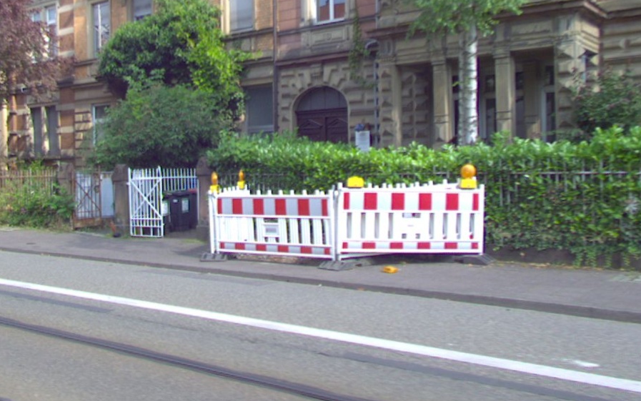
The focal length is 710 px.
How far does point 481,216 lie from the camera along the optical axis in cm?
1079

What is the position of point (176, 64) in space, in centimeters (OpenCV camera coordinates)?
(-419, -383, 2025)

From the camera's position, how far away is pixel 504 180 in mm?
10949

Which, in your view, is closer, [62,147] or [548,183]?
[548,183]

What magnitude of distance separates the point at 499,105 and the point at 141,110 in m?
8.74

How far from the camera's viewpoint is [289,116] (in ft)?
65.9

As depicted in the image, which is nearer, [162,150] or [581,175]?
[581,175]

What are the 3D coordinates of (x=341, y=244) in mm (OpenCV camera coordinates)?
(263, 605, 10270)

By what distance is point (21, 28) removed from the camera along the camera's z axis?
20003mm

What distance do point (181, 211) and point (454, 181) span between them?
703 cm

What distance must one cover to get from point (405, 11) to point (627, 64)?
14.8 feet

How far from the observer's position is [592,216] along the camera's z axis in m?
10.4

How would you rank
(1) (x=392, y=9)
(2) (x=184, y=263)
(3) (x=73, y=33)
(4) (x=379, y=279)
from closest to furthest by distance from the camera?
(4) (x=379, y=279)
(2) (x=184, y=263)
(1) (x=392, y=9)
(3) (x=73, y=33)

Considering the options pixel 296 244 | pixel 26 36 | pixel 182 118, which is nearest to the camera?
pixel 296 244

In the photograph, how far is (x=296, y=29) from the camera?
1971 centimetres

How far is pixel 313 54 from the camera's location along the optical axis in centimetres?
1948

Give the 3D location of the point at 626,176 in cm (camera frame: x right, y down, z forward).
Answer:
(394, -33, 1006)

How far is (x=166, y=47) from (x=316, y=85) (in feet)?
14.5

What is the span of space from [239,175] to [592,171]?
20.1 feet

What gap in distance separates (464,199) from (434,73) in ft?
25.3

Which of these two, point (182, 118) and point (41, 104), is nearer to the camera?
point (182, 118)

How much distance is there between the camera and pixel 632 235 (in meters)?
10.1

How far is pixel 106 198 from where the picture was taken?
17.4 metres
